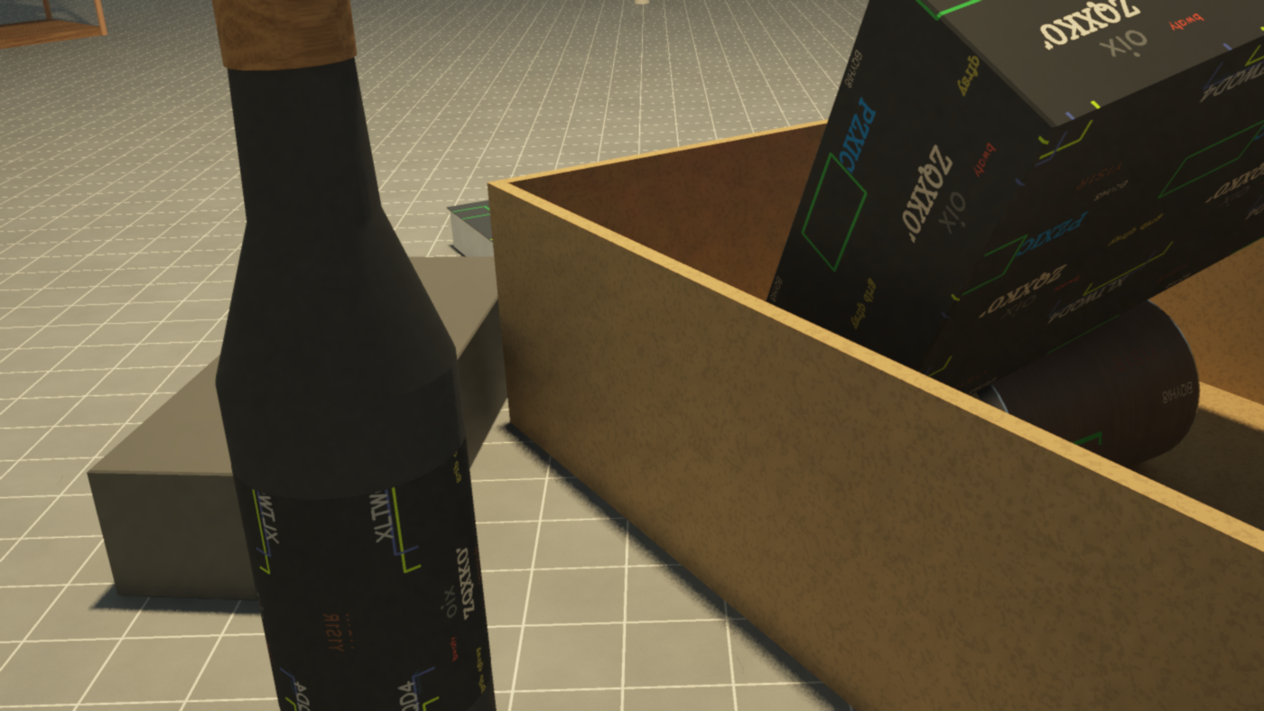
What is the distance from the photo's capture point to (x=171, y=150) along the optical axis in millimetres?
1199

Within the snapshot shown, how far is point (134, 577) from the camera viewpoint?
1.494 feet

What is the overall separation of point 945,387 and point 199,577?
0.951 feet

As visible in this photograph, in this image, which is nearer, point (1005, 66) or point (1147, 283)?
point (1005, 66)

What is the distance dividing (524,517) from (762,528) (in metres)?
0.132

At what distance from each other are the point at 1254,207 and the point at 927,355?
0.171 m

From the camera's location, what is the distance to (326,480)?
0.285 m

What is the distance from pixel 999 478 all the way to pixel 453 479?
0.138 metres

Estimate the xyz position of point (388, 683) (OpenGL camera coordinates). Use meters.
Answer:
(-0.063, -0.085, -0.309)

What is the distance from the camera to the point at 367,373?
28.1 cm

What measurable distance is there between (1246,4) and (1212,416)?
27.8 centimetres

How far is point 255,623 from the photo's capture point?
1.444ft

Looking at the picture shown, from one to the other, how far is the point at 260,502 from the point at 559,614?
0.167 metres

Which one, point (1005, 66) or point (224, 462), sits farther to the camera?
point (224, 462)

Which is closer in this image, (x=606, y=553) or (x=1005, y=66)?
(x=1005, y=66)

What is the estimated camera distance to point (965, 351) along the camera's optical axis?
38.6cm

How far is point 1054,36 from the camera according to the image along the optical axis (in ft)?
1.002

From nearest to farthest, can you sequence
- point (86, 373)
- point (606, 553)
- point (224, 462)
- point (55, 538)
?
point (224, 462), point (606, 553), point (55, 538), point (86, 373)

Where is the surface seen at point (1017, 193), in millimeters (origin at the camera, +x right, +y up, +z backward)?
(98, 41, -307)

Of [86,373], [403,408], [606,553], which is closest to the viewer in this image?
[403,408]

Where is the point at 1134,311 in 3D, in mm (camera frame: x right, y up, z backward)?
(201, 18, -480)

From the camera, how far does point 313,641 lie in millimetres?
304

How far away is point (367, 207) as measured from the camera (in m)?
0.283
